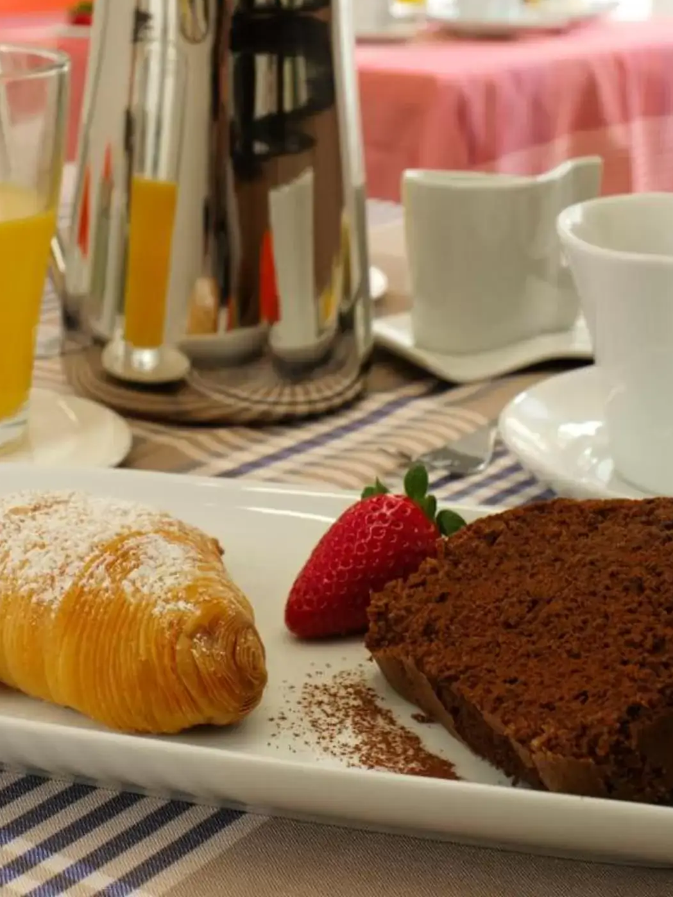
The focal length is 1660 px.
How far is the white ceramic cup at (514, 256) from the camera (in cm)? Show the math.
Opposite edges: (402, 193), (599, 193)
Real size ≈ 9.6 cm
Size in pixels = 599 - 402 = 197 px
Distance = focal length * real size / size in pixels = 1660 * 9.6 / 197 = 80.9 cm
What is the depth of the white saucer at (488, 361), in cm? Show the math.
Opposite edges: (376, 344), (593, 351)
Real size ≈ 10.6 cm
Size in pixels = sqrt((593 - 376)^2 + (351 - 344)^2) = 217 px
Distance = focal length * real size / size in pixels = 1660 * 10.6 / 217 = 81.1 cm
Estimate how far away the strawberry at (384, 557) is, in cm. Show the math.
Opposite edges: (429, 478), (287, 628)
Real size ≈ 6.2 cm
Size in pixels = sqrt((429 - 287)^2 + (628 - 478)^2) = 207 px
Distance = focal length * real size / size in pixels = 1660 * 6.2 / 207 = 49.7 cm
